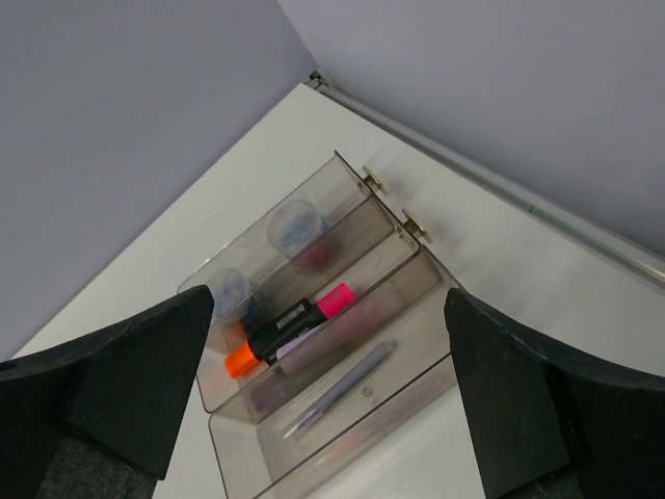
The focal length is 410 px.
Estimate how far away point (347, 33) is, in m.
0.472
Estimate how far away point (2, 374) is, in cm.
6.9
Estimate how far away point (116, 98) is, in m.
0.528
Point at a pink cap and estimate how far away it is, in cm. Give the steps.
Position in the image: (340, 296)
Edges: (322, 311), (350, 290)
Size in pixels = √((350 − 322)² + (311 − 290)²) = 35 px
True size ≈ 3.3 cm
Depth = focal length × true size / size in pixels = 410 × 3.3 / 35 = 38.7 cm
